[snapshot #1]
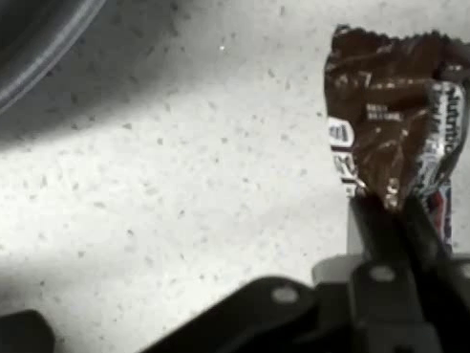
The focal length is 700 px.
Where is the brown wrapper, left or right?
right
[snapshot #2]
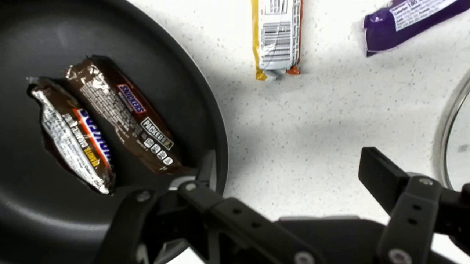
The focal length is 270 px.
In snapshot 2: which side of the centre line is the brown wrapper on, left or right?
left
